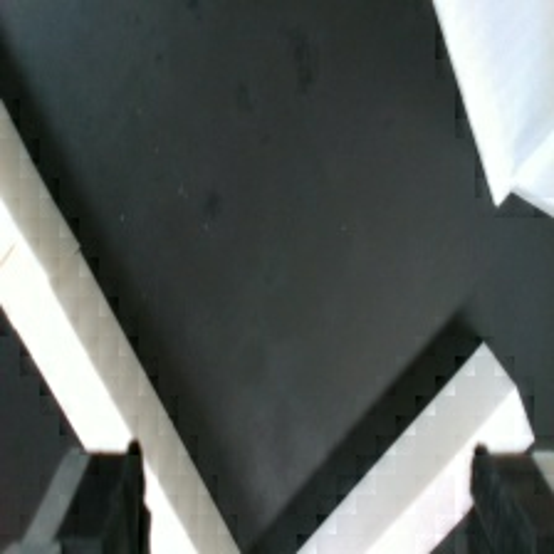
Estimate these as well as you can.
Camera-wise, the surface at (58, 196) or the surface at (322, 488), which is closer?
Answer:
the surface at (58, 196)
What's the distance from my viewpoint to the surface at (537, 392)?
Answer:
around 220 millimetres
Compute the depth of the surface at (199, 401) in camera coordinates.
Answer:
around 214 millimetres
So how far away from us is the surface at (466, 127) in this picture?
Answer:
around 194 millimetres
